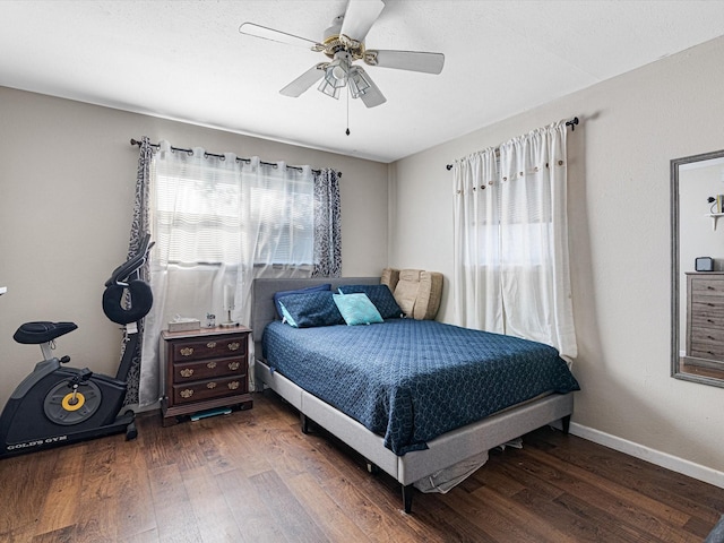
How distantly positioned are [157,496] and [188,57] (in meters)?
2.60

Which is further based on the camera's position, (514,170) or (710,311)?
(514,170)

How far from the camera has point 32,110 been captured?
2785 mm

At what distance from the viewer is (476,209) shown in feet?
11.3

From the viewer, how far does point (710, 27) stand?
6.64ft

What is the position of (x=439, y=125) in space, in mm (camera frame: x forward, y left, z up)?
(3475, -732, 1384)

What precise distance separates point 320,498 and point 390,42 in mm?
2644

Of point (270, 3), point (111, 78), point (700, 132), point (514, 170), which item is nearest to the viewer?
point (270, 3)

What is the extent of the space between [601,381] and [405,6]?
2727mm

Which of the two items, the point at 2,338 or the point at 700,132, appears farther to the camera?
the point at 2,338

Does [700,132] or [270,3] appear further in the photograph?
[700,132]

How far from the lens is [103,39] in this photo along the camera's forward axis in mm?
2143

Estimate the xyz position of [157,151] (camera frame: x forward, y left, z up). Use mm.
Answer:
(3213, 1784, 1052)

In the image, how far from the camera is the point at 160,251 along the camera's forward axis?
10.5ft

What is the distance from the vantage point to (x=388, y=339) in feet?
9.24

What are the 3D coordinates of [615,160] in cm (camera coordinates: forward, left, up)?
(256, -177, 78)

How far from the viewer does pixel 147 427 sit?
290 cm

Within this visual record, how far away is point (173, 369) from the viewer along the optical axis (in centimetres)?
293

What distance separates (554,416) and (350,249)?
2671mm

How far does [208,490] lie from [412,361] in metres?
1.36

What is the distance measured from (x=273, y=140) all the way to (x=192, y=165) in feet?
2.92

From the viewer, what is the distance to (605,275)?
2.61 m

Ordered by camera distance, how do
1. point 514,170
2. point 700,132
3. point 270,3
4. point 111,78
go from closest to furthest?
1. point 270,3
2. point 700,132
3. point 111,78
4. point 514,170
